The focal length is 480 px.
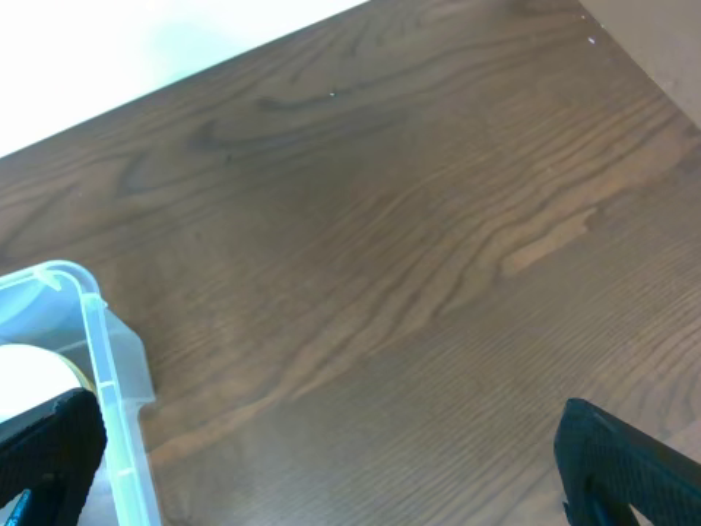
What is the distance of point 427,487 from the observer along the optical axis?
38.6 cm

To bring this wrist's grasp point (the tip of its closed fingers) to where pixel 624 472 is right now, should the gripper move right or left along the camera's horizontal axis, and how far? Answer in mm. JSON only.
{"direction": "right", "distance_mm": 51}

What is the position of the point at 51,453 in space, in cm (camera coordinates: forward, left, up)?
(7.3, 4.8, -3.1)

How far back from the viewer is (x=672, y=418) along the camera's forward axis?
41.5 centimetres

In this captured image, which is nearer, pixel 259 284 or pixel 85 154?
pixel 259 284

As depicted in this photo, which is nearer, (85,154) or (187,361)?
(187,361)

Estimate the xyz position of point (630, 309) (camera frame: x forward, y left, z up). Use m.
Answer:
(0.444, -0.253, -0.042)

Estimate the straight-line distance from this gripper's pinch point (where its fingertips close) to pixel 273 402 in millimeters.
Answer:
322

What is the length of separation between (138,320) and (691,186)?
0.55 m

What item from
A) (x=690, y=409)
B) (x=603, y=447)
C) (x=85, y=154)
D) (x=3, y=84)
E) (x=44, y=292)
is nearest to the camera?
(x=603, y=447)

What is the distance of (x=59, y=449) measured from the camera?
0.246 feet

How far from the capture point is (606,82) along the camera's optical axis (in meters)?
0.53

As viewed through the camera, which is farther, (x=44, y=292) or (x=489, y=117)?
(x=489, y=117)

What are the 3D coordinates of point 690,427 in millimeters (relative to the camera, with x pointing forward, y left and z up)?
(413, -285, -138)

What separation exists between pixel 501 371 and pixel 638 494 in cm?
35.6

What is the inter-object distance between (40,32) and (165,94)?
13.9 centimetres

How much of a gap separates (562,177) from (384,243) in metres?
0.19

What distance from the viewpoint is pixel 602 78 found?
1.726 feet

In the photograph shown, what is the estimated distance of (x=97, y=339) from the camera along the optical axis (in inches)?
10.73

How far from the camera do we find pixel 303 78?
50.7cm

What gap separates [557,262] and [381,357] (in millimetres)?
189

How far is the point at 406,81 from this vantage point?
0.51 m

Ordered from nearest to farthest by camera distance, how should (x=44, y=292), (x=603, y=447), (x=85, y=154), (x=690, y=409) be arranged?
(x=603, y=447)
(x=44, y=292)
(x=690, y=409)
(x=85, y=154)

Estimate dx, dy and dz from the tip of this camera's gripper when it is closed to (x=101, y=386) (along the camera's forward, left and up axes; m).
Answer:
(0.170, 0.138, -0.037)

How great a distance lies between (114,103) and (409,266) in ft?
1.14

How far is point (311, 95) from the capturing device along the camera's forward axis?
0.50 m

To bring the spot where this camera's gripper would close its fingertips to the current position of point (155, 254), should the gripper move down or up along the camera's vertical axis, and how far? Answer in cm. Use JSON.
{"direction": "up", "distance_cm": 4.2}
